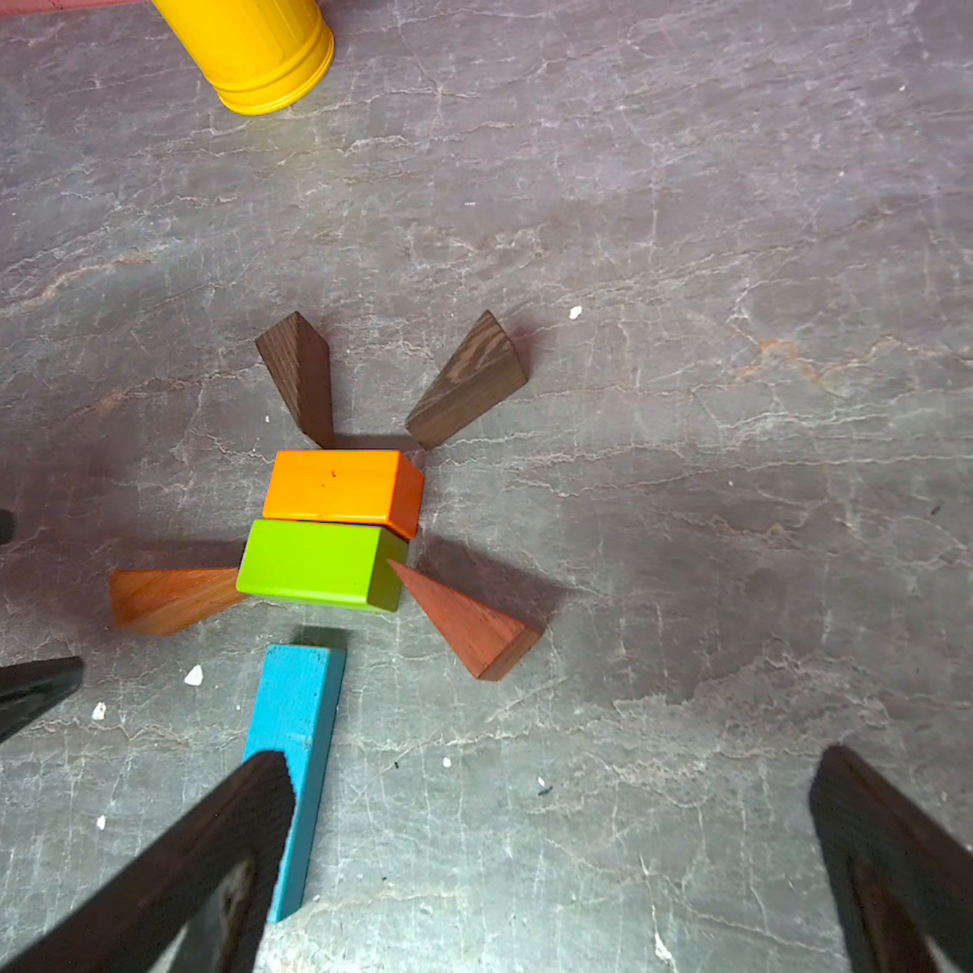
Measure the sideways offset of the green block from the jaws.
Left: 3.9 in.
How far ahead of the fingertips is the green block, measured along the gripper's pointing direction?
Approx. 4.9 in.
